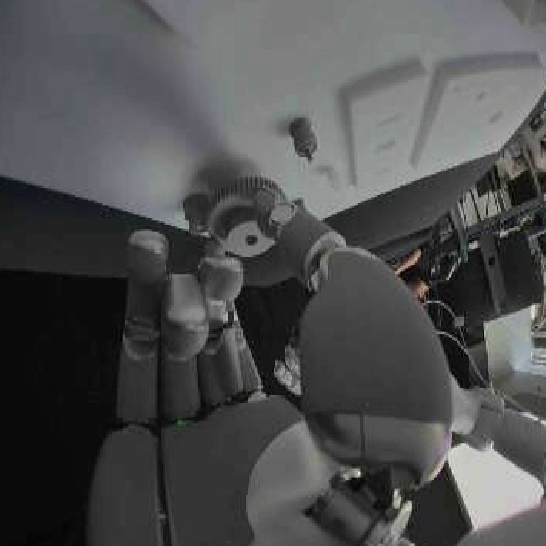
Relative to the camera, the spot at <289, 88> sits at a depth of 3.5 in.
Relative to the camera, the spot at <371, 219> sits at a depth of 13.2 in.
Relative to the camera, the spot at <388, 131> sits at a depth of 4.8 in.
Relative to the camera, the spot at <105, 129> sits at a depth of 2.8 in.
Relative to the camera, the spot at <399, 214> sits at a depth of 13.8 in.
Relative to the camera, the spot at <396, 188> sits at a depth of 9.4 in.
